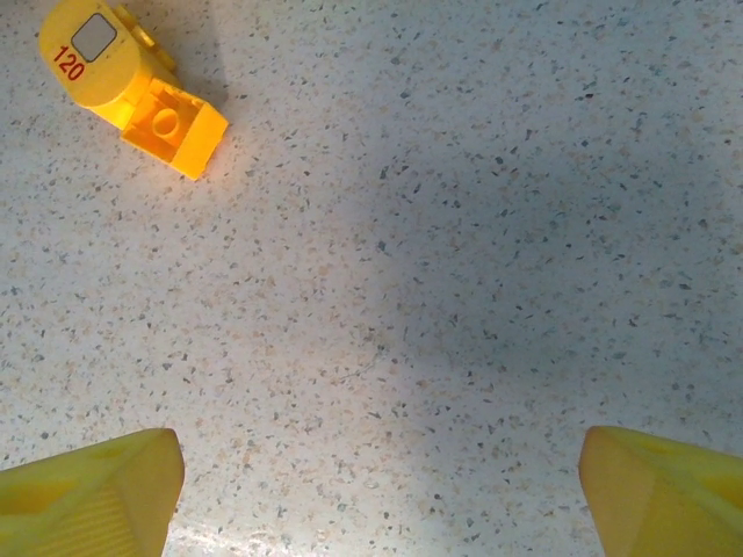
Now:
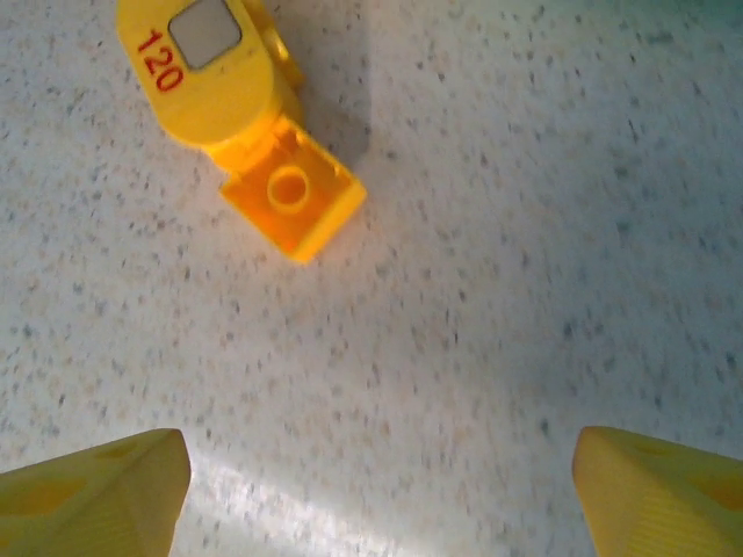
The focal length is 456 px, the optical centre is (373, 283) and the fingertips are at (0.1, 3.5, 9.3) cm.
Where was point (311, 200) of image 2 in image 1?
[180, 125]
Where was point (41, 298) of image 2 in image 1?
[21, 265]
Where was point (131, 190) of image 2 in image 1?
[75, 172]
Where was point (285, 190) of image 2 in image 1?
[164, 125]
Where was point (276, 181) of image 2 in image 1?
[158, 122]
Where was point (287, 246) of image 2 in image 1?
[169, 157]
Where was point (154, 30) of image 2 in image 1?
[63, 46]
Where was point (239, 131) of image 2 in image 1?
[122, 91]
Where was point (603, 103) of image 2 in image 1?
[374, 22]
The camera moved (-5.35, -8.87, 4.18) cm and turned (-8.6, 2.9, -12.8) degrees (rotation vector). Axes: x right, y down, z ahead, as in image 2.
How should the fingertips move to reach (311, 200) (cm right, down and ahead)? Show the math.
Match in image 1: (180, 125)
Lens distortion: small
With the camera's turn undone = (180, 125) rotated by (8.6, -2.9, 12.8) degrees = (189, -7)
Parallax in y = -7 - 200 = -207 px
Pixels from centre = -7 - 283 = -290 px
Depth = (focal length × move down - pixels from centre × move ahead) / parallax = (456 × (-8.87) - (-290) × 4.18) / (-207) = (-4044.72 - (-1212.2)) / (-207) = -2832.52 / (-207) = 13.7 cm
Right of the camera = (x - centre x) × depth / focal length = (311 - 373) × 13.7 / 456 = -1.9 cm
Down from the camera = (y - centre y) × depth / focal length = (200 - 283) × 13.7 / 456 = -2.5 cm
From the fingertips = (right, down, depth) - fingertips = (-1.9, -2.5, 13.7) - (0.1, 3.5, 9.3) = (-2.0, -6.0, 4.4) cm
Between the fingers? no
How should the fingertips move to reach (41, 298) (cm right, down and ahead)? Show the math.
Match in image 1: (21, 265)
Lens distortion: small
With the camera's turn undone = (21, 265) rotated by (8.6, -2.9, 12.8) degrees = (-7, 107)
Parallax in y = 107 - 298 = -191 px
Pixels from centre = 107 - 283 = -176 px
Depth = (focal length × move down - pixels from centre × move ahead) / parallax = (456 × (-8.87) - (-176) × 4.18) / (-191) = (-4044.72 - (-735.68)) / (-191) = -3309.04 / (-191) = 17.3 cm
Right of the camera ≈ -12.8 cm
Down from the camera ≈ 0.6 cm
From the fingertips = (right, down, depth) - fingertips = (-12.8, 0.6, 17.3) - (0.1, 3.5, 9.3) = (-12.9, -2.9, 8.0) cm
Between the fingers? no
